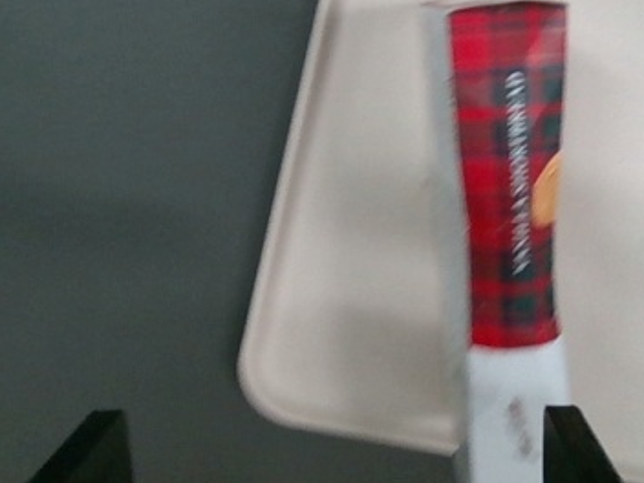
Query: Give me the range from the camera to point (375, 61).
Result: Depth: 326 mm.
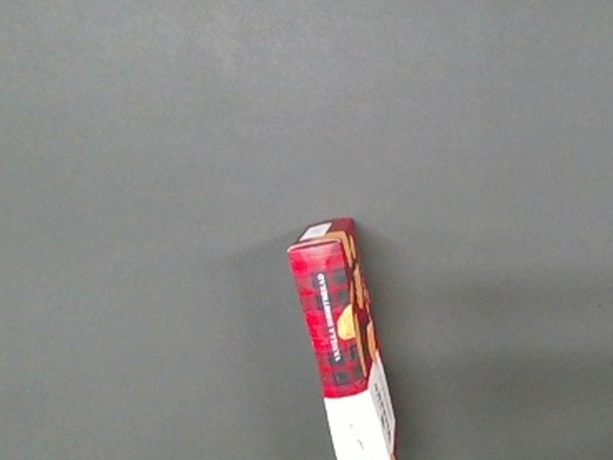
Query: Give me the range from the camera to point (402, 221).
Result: Depth: 571 mm.
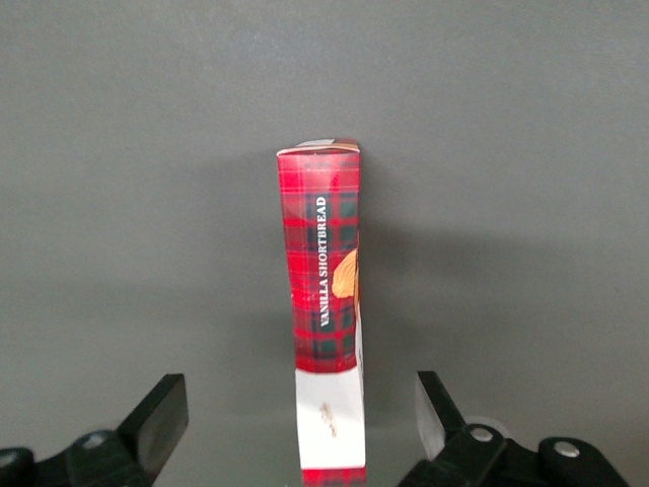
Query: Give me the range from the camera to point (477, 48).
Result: Depth: 265 mm.
